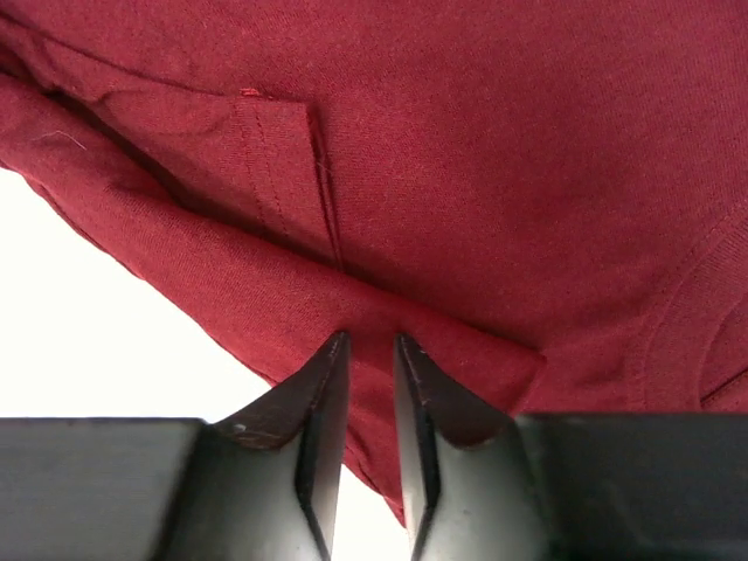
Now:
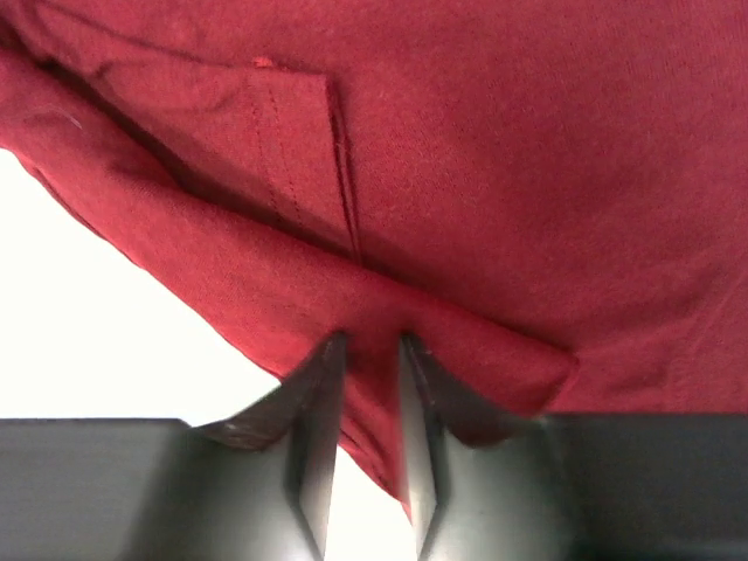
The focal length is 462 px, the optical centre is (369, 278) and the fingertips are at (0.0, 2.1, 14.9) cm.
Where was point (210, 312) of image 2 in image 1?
[204, 317]
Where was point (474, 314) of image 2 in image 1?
[448, 316]
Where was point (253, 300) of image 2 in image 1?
[243, 306]
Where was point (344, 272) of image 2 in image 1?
[328, 278]
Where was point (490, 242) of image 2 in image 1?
[460, 249]
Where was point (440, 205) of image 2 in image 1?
[413, 216]
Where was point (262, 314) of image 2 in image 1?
[253, 319]
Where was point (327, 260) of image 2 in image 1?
[312, 267]
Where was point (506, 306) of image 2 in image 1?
[476, 308]
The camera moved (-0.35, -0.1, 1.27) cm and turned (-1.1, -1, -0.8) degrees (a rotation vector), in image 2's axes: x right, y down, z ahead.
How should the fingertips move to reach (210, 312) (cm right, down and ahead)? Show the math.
Same point in image 1: (204, 317)
Lens distortion: small
With the camera's turn undone = (204, 317) rotated by (1.1, 1, 0.8) degrees = (213, 306)
Disparity in y = 306 - 312 = -6 px, too small to triangulate
Estimated depth ≈ 14.3 cm
Right of the camera = (x - centre x) · depth / focal length = (210 - 369) · 14.3 / 462 = -4.9 cm
Down from the camera = (y - centre y) · depth / focal length = (312 - 278) · 14.3 / 462 = 1.1 cm
From the fingertips = (right, down, depth) - fingertips = (-4.9, 1.1, 14.3) - (0.0, 2.1, 14.9) = (-4.9, -1.0, -0.6) cm
Is that point where the fingertips would close? maybe
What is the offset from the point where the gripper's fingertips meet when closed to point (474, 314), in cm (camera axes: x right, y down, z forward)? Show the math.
Same point in image 1: (448, 316)
Lens distortion: small
With the camera's turn undone = (448, 316) rotated by (1.1, 1, 0.8) degrees = (456, 308)
Disparity in x = 456 - 474 = -18 px
Pixels from centre = 456 - 369 = 87 px
Depth = (focal length · move right - pixels from centre · move ahead) / disparity = (462 · (-0.35) - 87 · 1.27) / (-18) = (-161.7 - 110.49) / (-18) = -272.19 / (-18) = 15.1 cm
Right of the camera = (x - centre x) · depth / focal length = (474 - 369) · 15.1 / 462 = 3.4 cm
Down from the camera = (y - centre y) · depth / focal length = (314 - 278) · 15.1 / 462 = 1.2 cm
From the fingertips = (right, down, depth) - fingertips = (3.4, 1.2, 15.1) - (0.0, 2.1, 14.9) = (3.4, -0.9, 0.2) cm
Is that point where the fingertips would close? maybe
